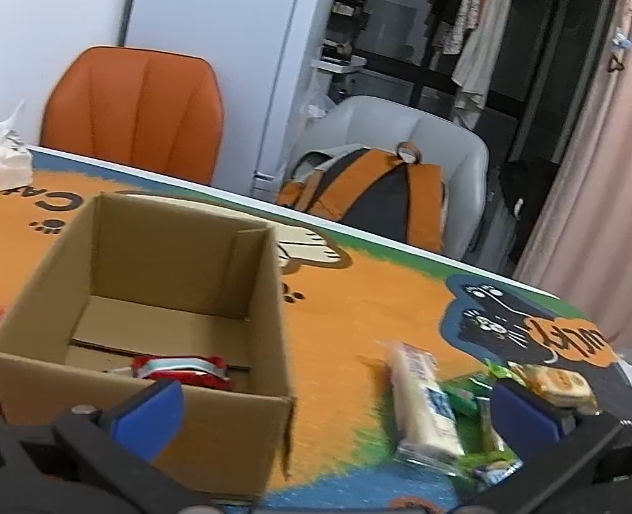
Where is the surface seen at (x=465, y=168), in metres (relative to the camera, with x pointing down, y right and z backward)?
(-0.197, 0.329, -1.000)

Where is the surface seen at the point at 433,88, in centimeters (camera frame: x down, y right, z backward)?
(-121.0, 82.3, -314.9)

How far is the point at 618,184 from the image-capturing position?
1.56 m

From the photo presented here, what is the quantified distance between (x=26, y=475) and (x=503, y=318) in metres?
0.58

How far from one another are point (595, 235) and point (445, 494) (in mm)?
1714

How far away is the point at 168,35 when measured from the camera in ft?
3.83

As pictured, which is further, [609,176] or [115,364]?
[609,176]

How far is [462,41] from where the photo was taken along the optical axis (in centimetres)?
234.7

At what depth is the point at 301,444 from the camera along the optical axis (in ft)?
1.03

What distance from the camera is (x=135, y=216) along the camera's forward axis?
365 mm

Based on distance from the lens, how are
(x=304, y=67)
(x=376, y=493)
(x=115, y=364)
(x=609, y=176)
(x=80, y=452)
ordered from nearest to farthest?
(x=80, y=452) < (x=376, y=493) < (x=115, y=364) < (x=304, y=67) < (x=609, y=176)

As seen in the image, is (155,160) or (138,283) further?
(155,160)

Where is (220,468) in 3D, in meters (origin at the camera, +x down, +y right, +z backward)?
(0.110, -0.051, -0.227)

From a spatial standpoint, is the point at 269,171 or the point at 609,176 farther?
the point at 609,176

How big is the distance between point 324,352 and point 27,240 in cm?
34.9

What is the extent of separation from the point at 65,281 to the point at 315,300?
0.27 meters

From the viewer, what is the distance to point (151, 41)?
1.18 m

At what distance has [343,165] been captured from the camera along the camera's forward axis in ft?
3.34

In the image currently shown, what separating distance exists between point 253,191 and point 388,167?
0.47 metres

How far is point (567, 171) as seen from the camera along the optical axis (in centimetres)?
158.2

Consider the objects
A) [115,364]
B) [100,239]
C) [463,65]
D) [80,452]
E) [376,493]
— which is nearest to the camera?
[80,452]

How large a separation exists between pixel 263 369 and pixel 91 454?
22.7 centimetres

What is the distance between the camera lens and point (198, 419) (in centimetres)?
20.7
